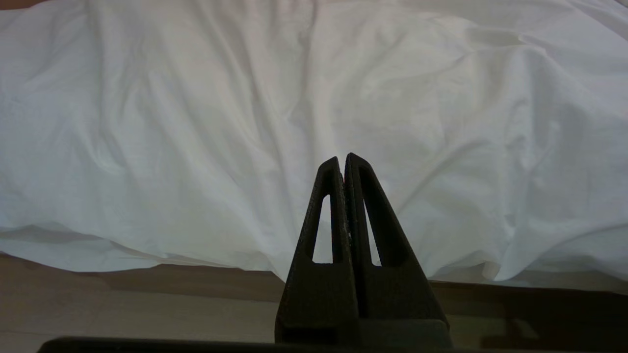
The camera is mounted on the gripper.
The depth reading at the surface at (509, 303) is 77.7 cm.
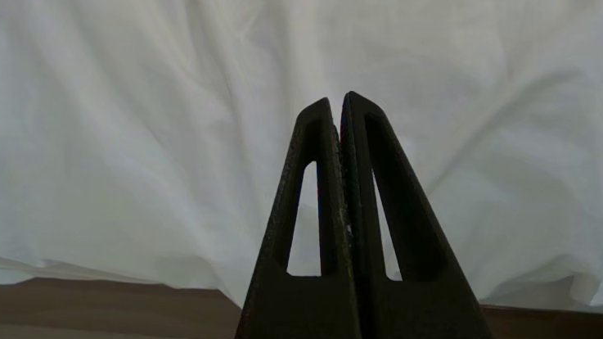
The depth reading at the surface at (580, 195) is 34.3 cm.
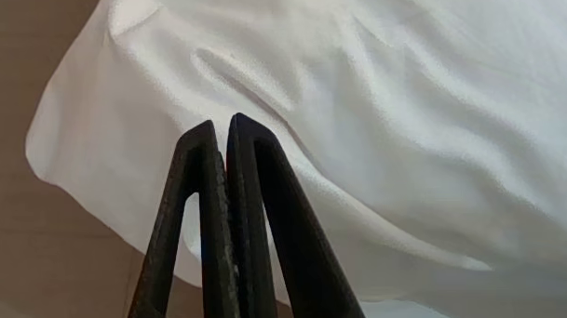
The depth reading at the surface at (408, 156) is 38.8 cm.
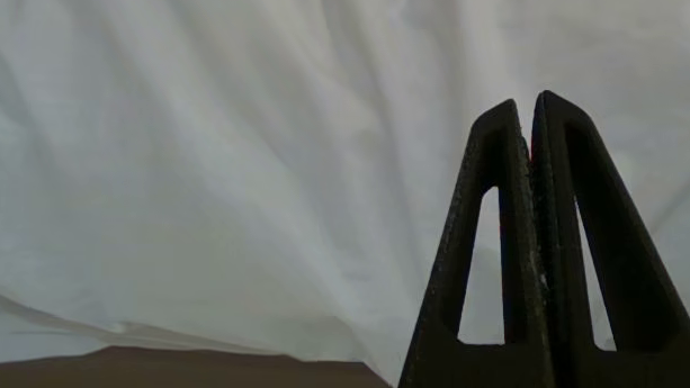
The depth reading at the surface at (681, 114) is 32.3 cm.
